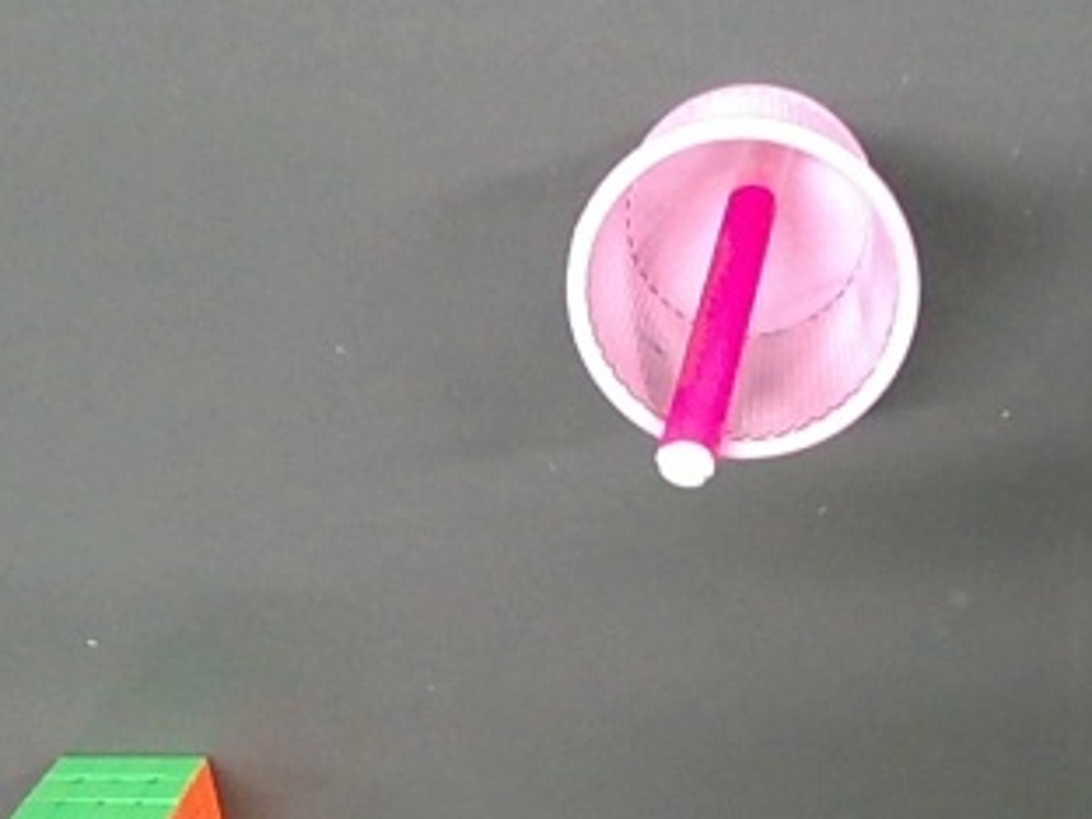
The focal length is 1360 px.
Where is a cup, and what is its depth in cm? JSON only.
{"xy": [827, 337], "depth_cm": 41.5}
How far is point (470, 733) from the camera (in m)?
0.519
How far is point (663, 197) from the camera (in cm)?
42.5
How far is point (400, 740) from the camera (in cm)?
52.0
